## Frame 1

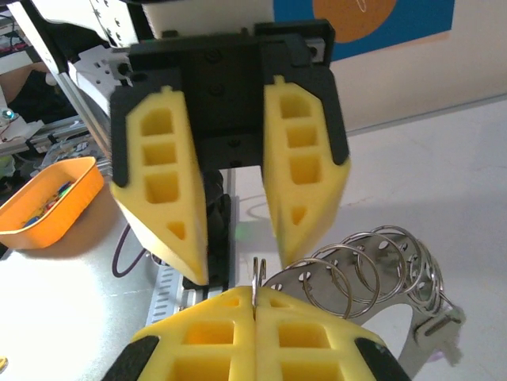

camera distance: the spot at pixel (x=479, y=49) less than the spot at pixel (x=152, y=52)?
no
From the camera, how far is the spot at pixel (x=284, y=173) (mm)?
around 99 millimeters
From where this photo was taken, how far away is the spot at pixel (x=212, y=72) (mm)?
around 124 millimeters
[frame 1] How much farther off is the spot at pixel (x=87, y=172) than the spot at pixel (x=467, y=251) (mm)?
around 290 millimeters
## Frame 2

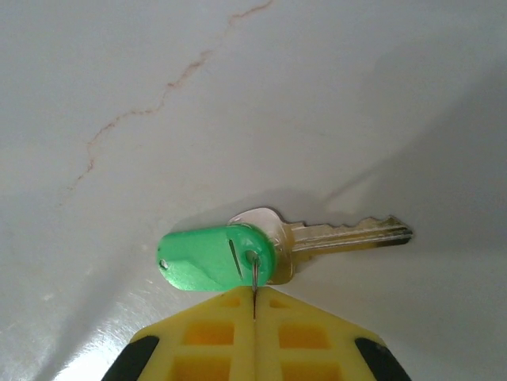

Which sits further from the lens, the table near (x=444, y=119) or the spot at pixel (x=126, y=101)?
the spot at pixel (x=126, y=101)
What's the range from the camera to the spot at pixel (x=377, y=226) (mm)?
around 82 millimeters
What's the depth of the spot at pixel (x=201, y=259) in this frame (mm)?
around 105 millimeters
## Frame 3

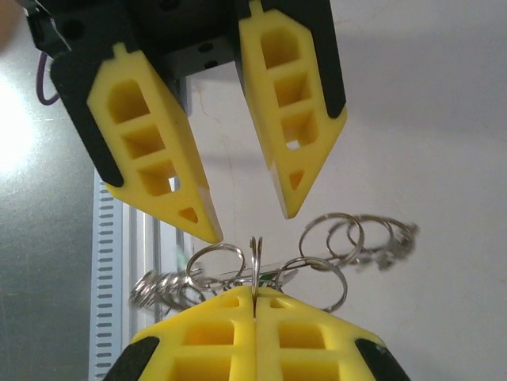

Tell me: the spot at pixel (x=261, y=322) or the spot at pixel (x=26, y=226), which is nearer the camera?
the spot at pixel (x=261, y=322)
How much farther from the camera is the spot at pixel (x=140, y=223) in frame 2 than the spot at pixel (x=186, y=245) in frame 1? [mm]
29 millimeters
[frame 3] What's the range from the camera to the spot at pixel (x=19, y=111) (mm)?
around 439 millimeters
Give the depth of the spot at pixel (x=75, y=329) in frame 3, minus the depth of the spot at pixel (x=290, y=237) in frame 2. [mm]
278 millimeters
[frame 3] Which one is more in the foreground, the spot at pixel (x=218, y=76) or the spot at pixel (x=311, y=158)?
the spot at pixel (x=311, y=158)
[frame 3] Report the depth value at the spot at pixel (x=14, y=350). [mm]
around 371 millimeters
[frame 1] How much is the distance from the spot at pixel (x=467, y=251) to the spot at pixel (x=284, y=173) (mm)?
around 403 millimeters
